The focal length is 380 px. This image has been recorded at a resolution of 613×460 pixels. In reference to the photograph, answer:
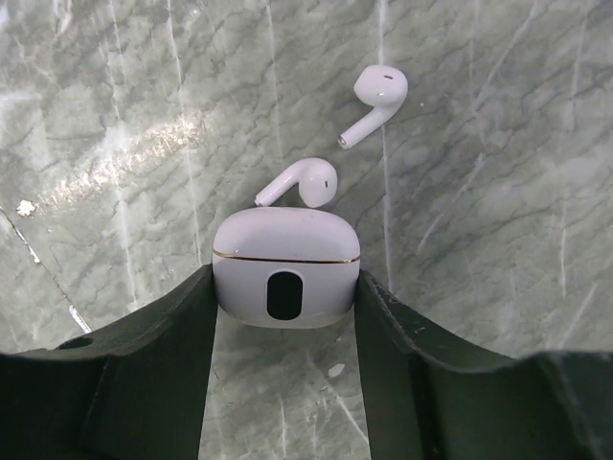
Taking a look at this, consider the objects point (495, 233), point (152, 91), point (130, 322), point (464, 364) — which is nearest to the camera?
point (464, 364)

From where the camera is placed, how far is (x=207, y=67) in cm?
13.4

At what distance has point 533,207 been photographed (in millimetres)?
153

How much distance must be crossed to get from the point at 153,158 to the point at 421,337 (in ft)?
0.373

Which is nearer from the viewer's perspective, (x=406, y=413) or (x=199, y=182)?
(x=406, y=413)

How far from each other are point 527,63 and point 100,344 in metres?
0.164

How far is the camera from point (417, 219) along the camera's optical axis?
0.152 metres

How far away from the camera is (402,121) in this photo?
0.142 metres

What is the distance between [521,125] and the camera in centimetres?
14.5

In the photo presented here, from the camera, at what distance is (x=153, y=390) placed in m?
0.081

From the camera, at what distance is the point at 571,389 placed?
1.29 inches

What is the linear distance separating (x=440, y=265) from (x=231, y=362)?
0.099 metres

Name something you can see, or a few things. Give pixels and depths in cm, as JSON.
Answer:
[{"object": "charging case", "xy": [285, 251], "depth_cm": 12.6}]

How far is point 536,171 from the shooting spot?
149 mm

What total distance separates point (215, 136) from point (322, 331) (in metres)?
0.091

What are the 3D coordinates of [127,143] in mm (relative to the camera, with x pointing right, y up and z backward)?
(-66, 33, -139)

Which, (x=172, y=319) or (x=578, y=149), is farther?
(x=578, y=149)

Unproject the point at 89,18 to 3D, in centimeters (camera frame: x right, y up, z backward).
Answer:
(-7.4, 7.4, -12.8)
